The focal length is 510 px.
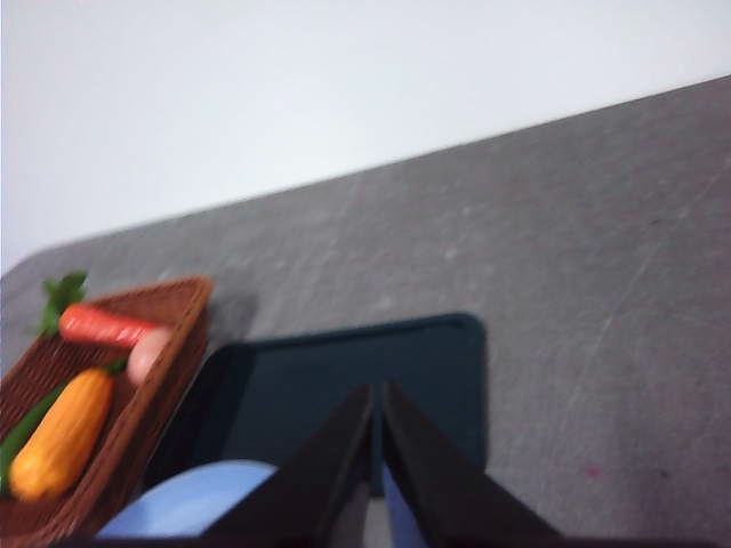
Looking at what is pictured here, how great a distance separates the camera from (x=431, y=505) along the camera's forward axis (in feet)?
0.233

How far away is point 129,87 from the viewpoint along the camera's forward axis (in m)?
0.738

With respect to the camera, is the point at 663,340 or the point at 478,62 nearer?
the point at 663,340

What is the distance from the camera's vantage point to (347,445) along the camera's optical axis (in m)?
0.088

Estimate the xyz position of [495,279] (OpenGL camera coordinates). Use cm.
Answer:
(10.8, -0.6, -46.2)

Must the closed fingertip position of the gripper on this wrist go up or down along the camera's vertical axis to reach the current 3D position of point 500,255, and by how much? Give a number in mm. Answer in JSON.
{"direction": "up", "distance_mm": 46}

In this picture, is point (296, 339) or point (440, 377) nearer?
point (440, 377)

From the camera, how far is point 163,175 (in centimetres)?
81.7

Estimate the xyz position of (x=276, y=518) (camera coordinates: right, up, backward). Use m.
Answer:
(-0.013, -0.033, -0.069)

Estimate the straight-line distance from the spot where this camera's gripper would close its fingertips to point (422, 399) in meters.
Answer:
0.264

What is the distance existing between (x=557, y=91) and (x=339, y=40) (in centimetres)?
28.5

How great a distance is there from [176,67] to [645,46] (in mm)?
602

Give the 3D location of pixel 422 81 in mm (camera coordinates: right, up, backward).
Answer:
(62, 249, -674)

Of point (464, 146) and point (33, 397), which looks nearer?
point (33, 397)

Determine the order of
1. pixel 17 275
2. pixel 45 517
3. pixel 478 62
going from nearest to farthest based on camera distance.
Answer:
pixel 45 517
pixel 478 62
pixel 17 275

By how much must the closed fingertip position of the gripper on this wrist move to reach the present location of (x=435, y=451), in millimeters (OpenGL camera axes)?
(9, 0, 37)

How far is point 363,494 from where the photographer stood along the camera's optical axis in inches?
4.00

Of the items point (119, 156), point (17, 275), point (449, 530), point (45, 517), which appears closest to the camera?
point (449, 530)

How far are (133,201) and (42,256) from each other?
0.747ft

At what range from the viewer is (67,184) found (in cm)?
85.4

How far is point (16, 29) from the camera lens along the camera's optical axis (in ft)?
2.327

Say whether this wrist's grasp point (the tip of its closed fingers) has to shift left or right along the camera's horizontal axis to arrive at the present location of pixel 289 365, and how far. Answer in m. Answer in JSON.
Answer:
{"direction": "left", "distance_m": 0.076}

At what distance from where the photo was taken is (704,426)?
0.297 metres

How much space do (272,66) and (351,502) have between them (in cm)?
69.4

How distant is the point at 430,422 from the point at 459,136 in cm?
65.7

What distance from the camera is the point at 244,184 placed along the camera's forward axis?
80.4 cm

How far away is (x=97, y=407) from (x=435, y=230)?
362 mm
